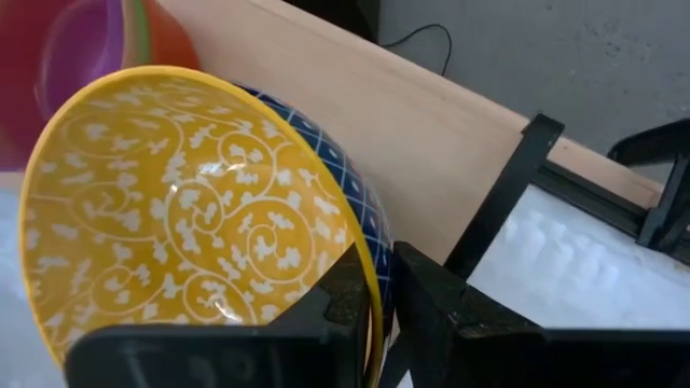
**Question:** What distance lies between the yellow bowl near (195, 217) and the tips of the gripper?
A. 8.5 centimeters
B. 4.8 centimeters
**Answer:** A.

